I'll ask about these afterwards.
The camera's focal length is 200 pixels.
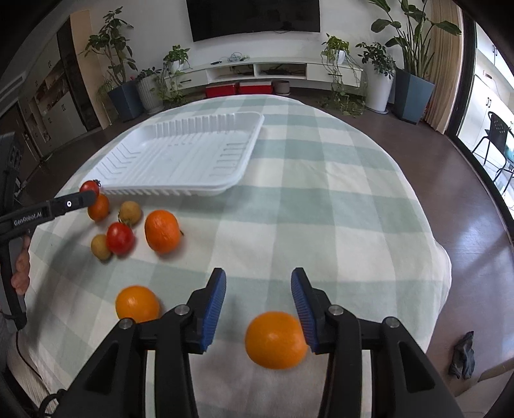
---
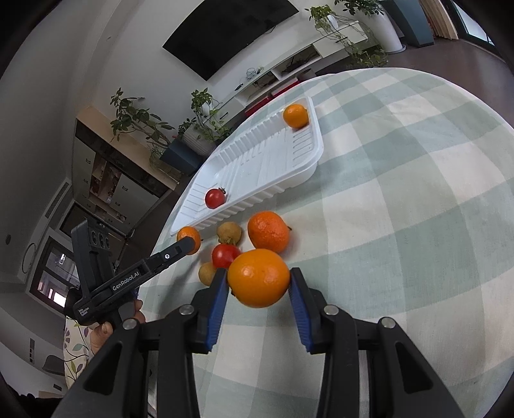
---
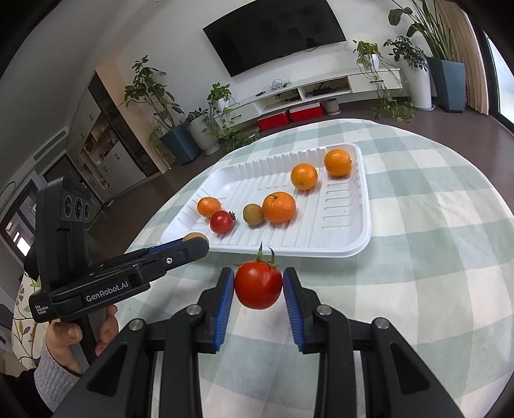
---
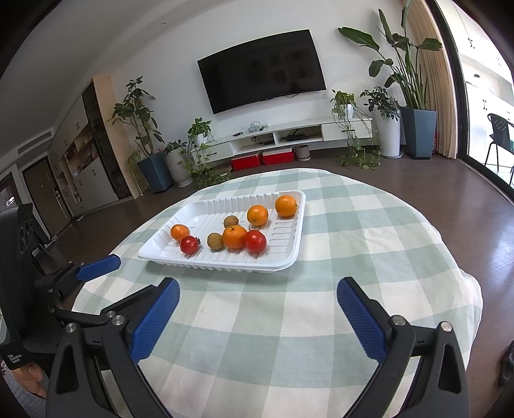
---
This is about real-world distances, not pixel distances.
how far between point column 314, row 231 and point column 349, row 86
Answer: about 1963 mm
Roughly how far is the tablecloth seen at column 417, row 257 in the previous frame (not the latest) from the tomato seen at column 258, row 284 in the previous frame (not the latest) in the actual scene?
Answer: about 125 mm
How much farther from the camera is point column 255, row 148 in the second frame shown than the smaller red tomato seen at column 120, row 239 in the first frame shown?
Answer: 158 mm
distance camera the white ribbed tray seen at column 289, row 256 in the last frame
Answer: about 192 mm
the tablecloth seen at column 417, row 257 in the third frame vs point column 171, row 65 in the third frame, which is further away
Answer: point column 171, row 65 in the third frame
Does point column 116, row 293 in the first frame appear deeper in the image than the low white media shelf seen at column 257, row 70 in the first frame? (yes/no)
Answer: no
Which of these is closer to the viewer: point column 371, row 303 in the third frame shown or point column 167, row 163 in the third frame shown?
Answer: point column 371, row 303 in the third frame shown
